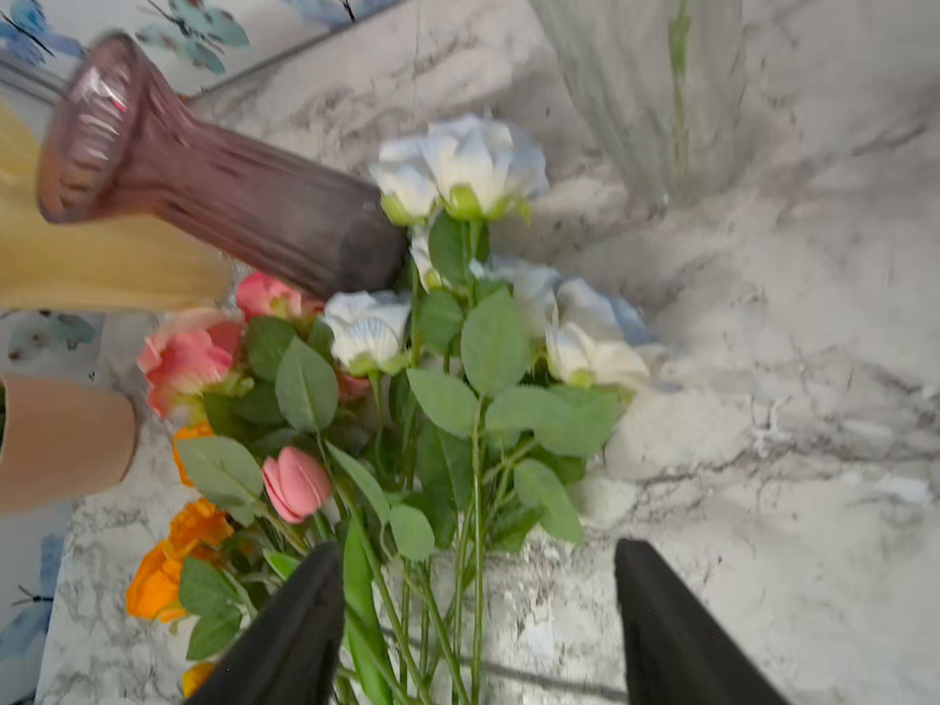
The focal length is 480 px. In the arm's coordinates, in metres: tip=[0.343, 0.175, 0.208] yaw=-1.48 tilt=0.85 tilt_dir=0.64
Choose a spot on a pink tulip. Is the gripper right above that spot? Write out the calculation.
Pink tulip: at (295, 478)
Where the gripper would land: (657, 479)
Offset right in the picture ≈ -0.204 m
Offset up in the picture ≈ -0.005 m
Picture right, in the arm's axes = (cos(yaw), sin(yaw)) = (cos(-1.48), sin(-1.48)) = (0.091, -0.996)
Picture up, in the arm's axes = (-sin(yaw), cos(yaw)) = (0.996, 0.091)
Move = offset right × picture right + offset up × picture up = -0.204 × (0.091, -0.996) + (-0.005) × (0.996, 0.091) = (-0.024, 0.203) m
Target = tip + move = (0.343, 0.175) + (-0.024, 0.203) = (0.319, 0.378) m
Length of the move = √((-0.024)² + 0.203²) = 0.204 m
Lined up (within 0.02 m)? 0.204 ≥ 0.02, so no
